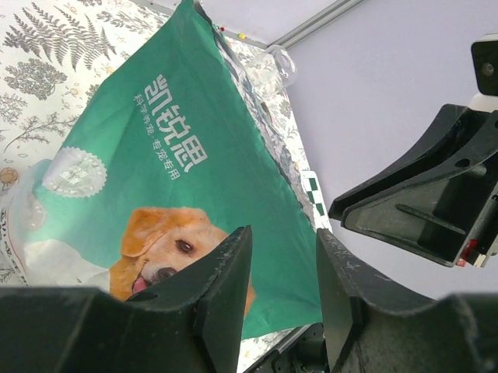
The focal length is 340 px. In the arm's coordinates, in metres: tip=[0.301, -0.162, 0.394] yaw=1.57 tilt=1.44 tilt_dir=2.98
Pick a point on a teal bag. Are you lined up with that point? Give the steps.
Teal bag: at (163, 151)
Going straight down, the gripper lands at: (8, 309)
Offset right in the image ≈ -0.014 m (measured in the arm's xy plane; from this camera angle, the point appears right of the landing spot)
Offset up in the image ≈ 0.076 m
Image right, in the arm's axes = (cos(yaw), sin(yaw)) = (cos(1.57), sin(1.57)) = (0.001, 1.000)
Image up, in the arm's axes = (-sin(yaw), cos(yaw)) = (-1.000, 0.001)
Move = offset right × image right + offset up × image up = -0.014 × (0.001, 1.000) + 0.076 × (-1.000, 0.001) = (-0.076, -0.014) m
New position = tip + move = (0.301, -0.162) + (-0.076, -0.014) = (0.225, -0.176) m
Distance to move = √((-0.076)² + (-0.014)²) = 0.077 m
Lined up (within 0.02 m)? 0.077 ≥ 0.02, so no
